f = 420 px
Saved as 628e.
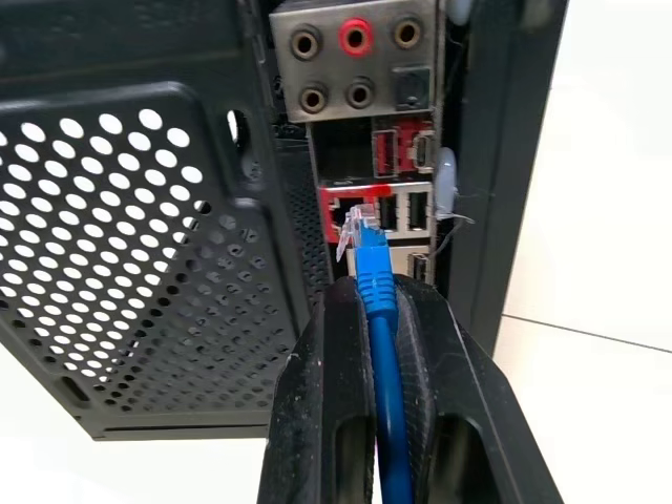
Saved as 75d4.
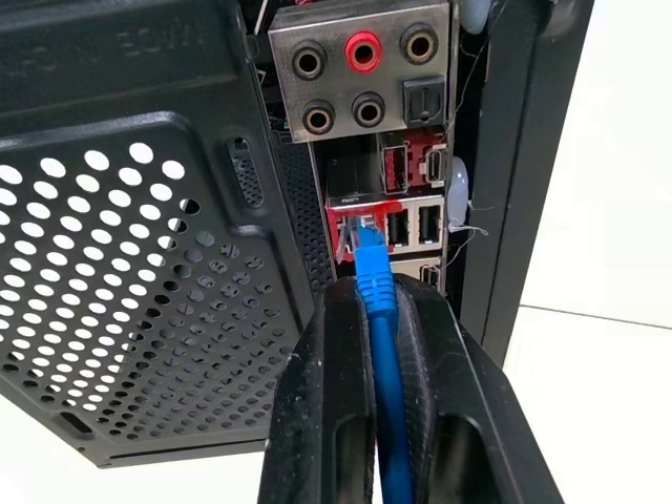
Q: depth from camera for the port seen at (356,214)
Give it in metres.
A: Around 0.108 metres.
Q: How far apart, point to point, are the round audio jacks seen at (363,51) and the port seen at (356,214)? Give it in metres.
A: Around 0.039 metres.
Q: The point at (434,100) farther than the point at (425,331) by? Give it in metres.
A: Around 0.022 metres.
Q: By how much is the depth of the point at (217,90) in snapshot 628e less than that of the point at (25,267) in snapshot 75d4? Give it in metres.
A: 0.025 metres.
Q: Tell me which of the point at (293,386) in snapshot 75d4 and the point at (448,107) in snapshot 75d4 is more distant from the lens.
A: The point at (448,107) in snapshot 75d4.
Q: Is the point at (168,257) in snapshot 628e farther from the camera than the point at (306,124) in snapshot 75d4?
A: Yes.
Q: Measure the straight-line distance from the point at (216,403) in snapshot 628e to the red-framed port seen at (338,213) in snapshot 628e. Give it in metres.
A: Around 0.109 metres.
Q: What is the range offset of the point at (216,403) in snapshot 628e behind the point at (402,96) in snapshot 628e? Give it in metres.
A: Around 0.080 metres.
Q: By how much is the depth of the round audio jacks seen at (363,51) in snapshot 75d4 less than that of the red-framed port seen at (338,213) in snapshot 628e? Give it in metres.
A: 0.027 metres.
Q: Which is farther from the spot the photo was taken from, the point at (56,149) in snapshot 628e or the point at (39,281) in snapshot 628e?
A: The point at (39,281) in snapshot 628e.
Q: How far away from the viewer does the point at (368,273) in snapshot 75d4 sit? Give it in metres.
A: Around 0.088 metres.
